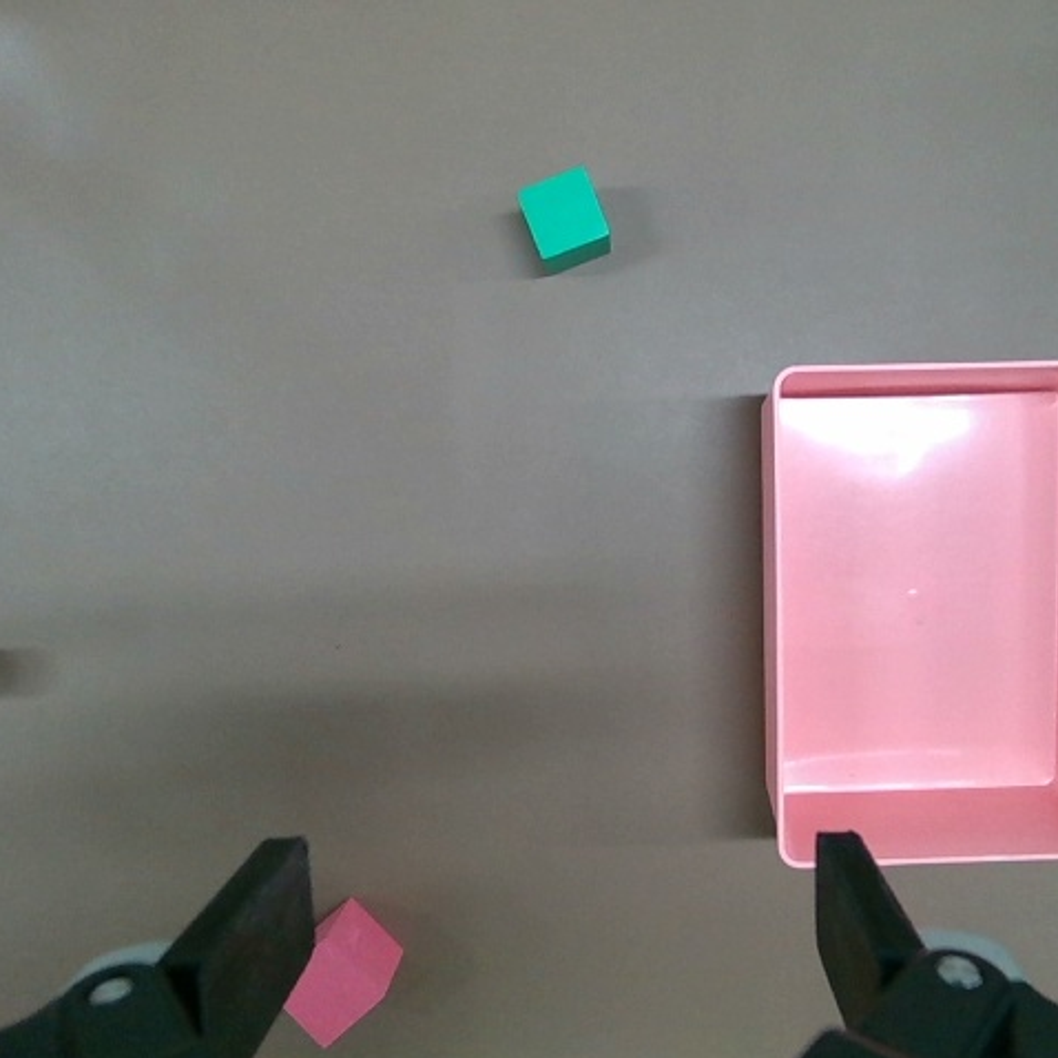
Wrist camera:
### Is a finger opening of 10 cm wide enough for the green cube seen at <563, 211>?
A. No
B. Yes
B.

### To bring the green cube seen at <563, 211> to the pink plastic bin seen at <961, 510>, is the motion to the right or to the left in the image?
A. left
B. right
B.

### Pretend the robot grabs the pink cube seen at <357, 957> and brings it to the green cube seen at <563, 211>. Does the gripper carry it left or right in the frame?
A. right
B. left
A.

